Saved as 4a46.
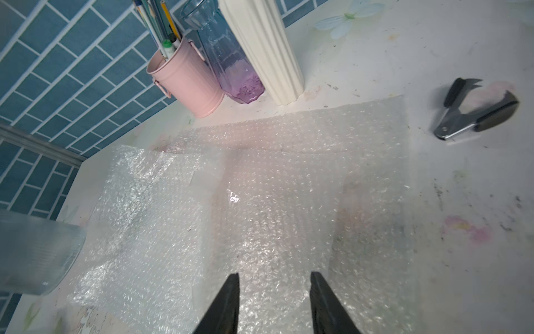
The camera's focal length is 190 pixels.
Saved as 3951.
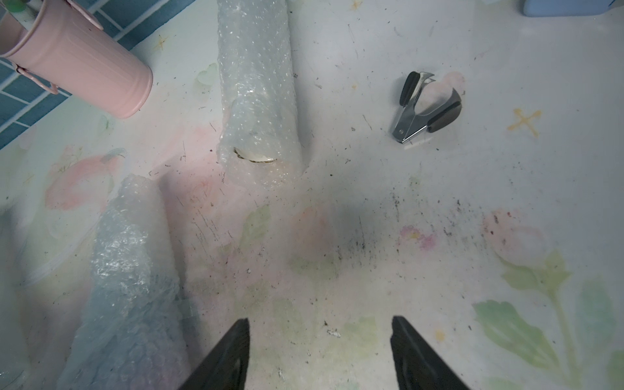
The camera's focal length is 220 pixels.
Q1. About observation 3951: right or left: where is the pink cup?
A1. left

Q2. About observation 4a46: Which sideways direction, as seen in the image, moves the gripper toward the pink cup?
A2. left

